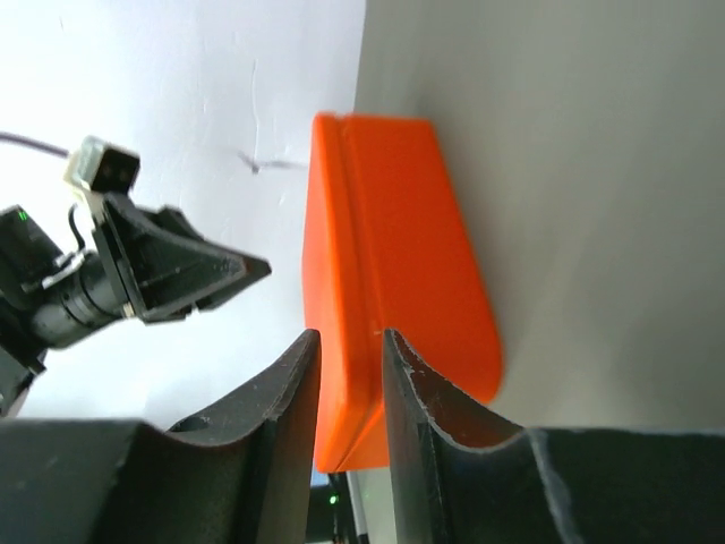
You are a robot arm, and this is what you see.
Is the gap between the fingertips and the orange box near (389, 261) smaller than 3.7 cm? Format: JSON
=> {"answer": false}
